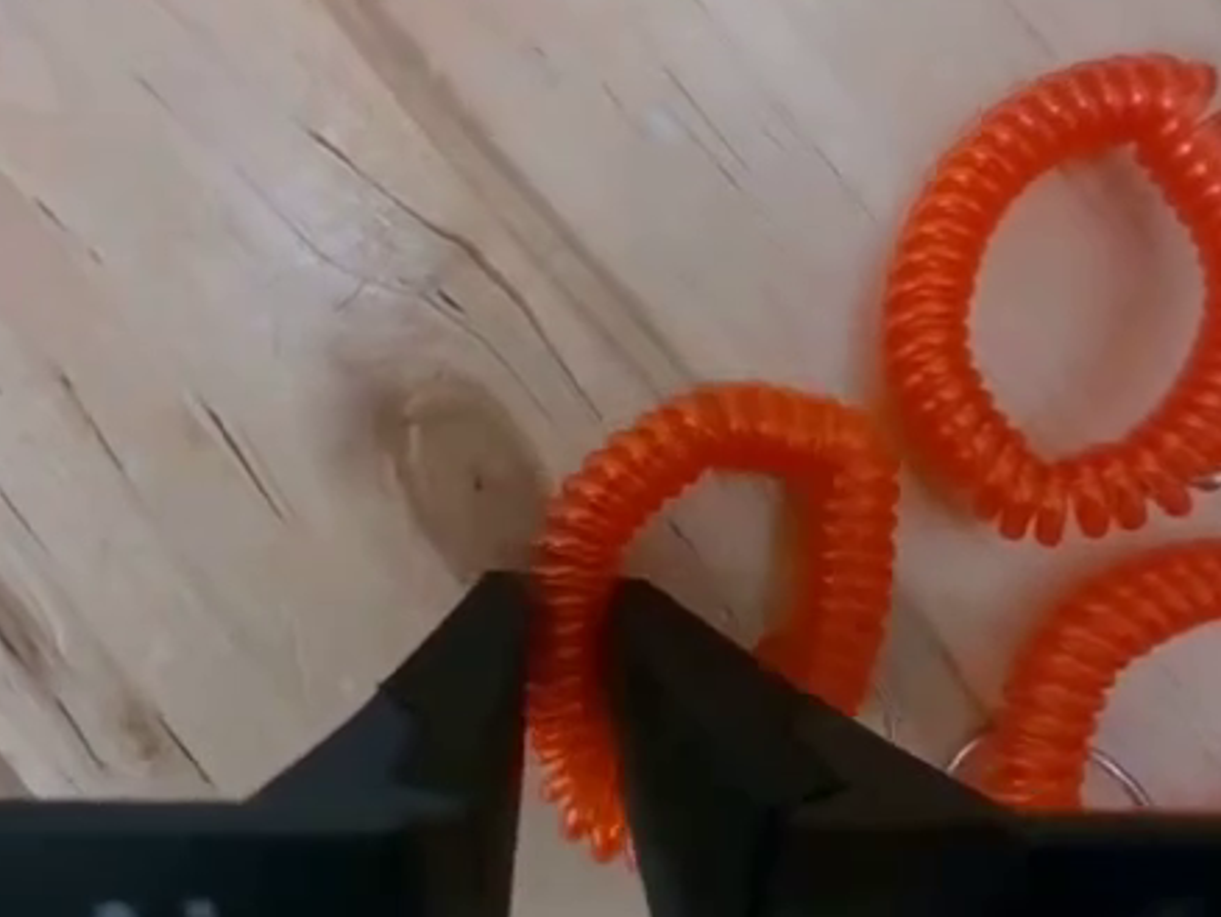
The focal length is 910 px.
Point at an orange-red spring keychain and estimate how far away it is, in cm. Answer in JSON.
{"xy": [1133, 98], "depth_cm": 7.8}
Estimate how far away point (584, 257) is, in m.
0.08
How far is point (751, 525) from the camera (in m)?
0.08
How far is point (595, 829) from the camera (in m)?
0.08
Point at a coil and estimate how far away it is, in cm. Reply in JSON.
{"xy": [1194, 583], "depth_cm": 8.1}
